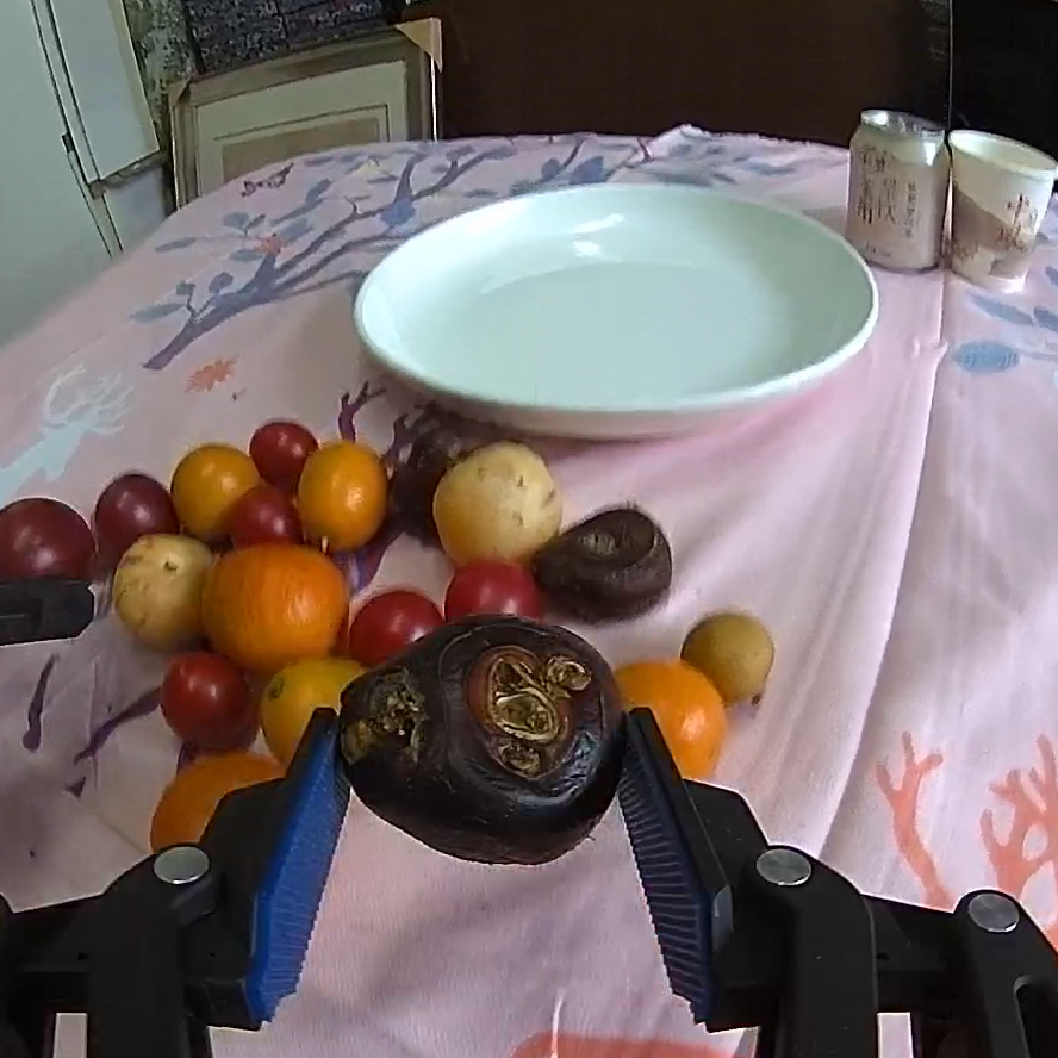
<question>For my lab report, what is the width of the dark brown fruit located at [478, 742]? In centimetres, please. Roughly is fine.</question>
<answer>It's about 4 centimetres across.</answer>
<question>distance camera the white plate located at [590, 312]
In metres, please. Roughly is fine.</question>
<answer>It's about 0.37 metres away.</answer>
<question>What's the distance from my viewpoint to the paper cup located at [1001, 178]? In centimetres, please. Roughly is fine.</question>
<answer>The paper cup located at [1001, 178] sits about 30 centimetres away.</answer>
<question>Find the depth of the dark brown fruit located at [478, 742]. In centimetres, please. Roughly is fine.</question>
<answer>It's roughly 11 centimetres from the lens.</answer>
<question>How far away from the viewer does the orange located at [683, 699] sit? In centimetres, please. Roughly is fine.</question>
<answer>Roughly 17 centimetres from the viewpoint.</answer>
